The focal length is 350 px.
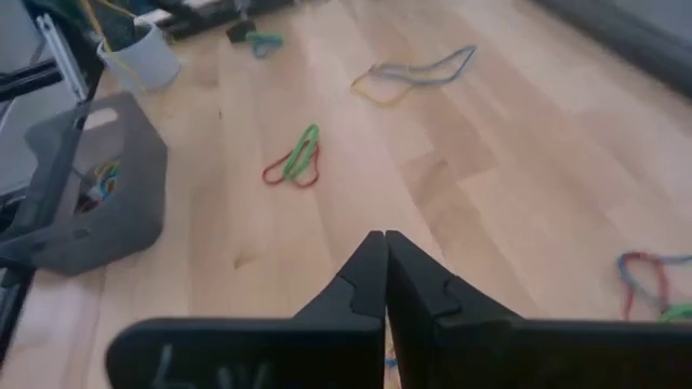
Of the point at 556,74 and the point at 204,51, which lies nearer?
the point at 556,74

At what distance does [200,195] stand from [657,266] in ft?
1.411

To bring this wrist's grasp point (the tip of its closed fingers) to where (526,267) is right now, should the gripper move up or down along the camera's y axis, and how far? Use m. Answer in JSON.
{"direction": "down", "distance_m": 0.041}

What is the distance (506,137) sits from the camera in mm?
365

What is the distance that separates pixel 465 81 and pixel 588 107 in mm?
135

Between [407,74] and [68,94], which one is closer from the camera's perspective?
[407,74]

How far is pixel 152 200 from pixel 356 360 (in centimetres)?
40.9

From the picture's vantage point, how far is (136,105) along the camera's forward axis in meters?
0.419

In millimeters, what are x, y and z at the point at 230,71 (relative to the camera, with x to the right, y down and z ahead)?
(-182, -195, 563)

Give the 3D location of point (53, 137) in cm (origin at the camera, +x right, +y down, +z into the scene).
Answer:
(-36.0, -6.8, 43.1)

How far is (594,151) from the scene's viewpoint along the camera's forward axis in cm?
33.2

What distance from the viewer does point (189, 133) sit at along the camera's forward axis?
48.5 cm

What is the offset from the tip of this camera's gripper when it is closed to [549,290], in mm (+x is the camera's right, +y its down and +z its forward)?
(146, 56, 156)

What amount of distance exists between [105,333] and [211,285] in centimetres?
10.5

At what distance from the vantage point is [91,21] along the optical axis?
481mm

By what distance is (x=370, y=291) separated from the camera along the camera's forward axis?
0.224 ft

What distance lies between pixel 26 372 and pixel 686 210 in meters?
0.584

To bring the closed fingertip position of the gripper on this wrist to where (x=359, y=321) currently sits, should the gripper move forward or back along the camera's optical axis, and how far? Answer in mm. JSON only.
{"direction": "back", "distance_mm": 53}

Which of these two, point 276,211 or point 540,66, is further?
point 540,66

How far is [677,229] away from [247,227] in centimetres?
37.3

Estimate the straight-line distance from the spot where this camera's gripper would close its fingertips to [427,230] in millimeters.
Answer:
219

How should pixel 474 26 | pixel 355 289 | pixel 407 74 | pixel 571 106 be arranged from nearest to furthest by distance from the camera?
pixel 355 289, pixel 571 106, pixel 407 74, pixel 474 26

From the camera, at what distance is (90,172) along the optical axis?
1.538 ft

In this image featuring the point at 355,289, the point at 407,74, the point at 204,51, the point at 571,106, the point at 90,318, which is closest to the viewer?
the point at 355,289

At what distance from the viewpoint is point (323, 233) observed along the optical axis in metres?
0.339

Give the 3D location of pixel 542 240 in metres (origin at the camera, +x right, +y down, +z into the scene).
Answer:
(0.165, 0.040, 0.290)

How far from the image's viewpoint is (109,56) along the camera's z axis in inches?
20.68
